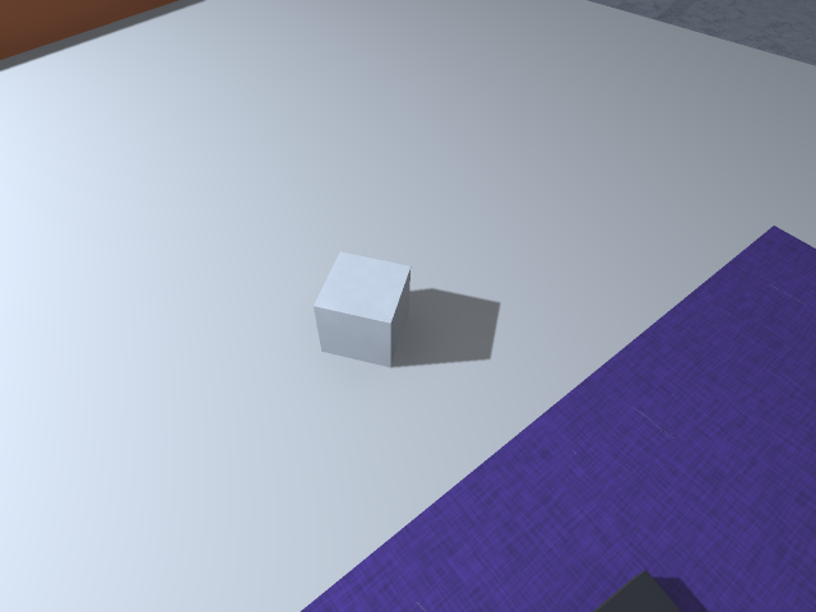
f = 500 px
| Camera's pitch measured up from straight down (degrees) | 39 degrees |
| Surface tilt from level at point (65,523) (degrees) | 0 degrees |
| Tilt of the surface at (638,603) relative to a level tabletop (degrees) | 0 degrees |
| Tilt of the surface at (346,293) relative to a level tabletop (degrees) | 0 degrees |
